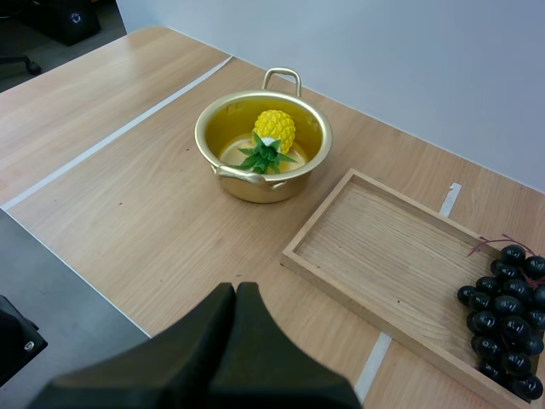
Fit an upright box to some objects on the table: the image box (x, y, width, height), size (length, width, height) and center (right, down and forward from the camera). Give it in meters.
gold metal pot: [195, 68, 137, 135], [0.170, 0.163, 0.090], [-0.013, -0.076, 0.425] m

